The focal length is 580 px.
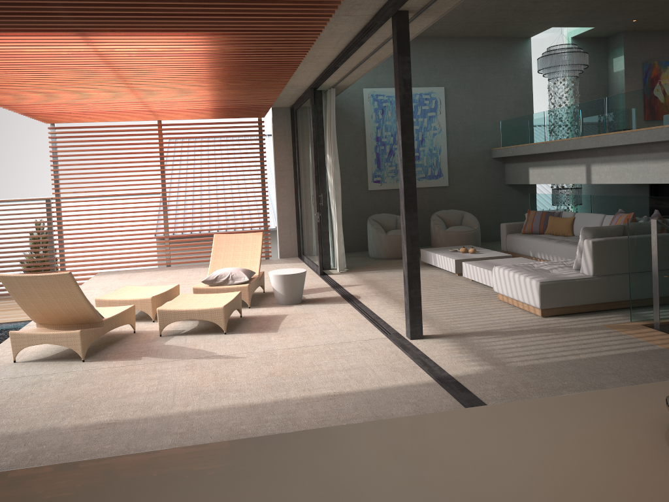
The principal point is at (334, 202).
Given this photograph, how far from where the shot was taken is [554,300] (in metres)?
5.73

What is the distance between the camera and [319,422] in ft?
11.8

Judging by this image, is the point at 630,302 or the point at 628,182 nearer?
the point at 630,302

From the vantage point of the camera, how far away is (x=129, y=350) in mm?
5414

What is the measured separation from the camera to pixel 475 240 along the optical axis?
1056 cm

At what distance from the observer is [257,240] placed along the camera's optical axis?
7952mm

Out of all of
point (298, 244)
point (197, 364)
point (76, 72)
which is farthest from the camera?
point (298, 244)

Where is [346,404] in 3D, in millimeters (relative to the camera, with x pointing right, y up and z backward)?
(81, -1350, -3864)

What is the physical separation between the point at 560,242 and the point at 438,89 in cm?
466

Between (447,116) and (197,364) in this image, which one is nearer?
(197,364)

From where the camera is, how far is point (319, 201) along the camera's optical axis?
8.98m

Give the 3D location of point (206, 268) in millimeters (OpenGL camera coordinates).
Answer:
(-2341, -1206, -10583)

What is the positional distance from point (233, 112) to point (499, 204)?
5924mm

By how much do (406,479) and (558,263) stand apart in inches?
238

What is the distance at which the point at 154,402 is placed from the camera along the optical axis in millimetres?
4060

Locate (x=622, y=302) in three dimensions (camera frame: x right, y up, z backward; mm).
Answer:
(2969, -1027, -5944)

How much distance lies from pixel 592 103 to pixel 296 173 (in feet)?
17.8

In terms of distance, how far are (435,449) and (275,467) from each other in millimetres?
340

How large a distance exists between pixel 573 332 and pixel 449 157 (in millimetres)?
7159

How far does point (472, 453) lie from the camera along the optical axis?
1200 millimetres

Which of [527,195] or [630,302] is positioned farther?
[527,195]

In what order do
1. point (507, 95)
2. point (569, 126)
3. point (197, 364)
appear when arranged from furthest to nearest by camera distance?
point (507, 95)
point (569, 126)
point (197, 364)

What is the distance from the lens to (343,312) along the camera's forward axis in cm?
655
